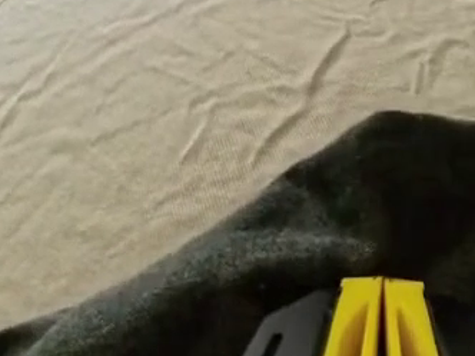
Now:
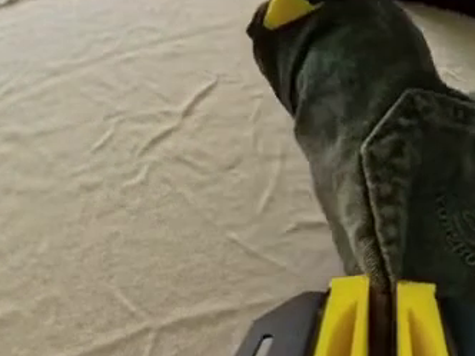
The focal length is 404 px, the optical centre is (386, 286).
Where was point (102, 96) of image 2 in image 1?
[181, 69]
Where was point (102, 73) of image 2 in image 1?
[176, 34]
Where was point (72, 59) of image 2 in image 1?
[131, 19]
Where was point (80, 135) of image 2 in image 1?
[159, 134]
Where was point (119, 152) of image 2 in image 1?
[222, 159]
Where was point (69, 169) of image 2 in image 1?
[151, 193]
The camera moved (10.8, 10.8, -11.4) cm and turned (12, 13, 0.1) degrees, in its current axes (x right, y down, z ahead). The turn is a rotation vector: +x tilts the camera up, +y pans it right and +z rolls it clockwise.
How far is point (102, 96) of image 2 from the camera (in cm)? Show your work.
In image 1: (181, 69)
Lens distortion: too large to triangulate
Depth ≈ 39.2 cm
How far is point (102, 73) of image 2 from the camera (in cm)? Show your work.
In image 1: (176, 34)
Lens distortion: too large to triangulate
Depth ≈ 40.7 cm
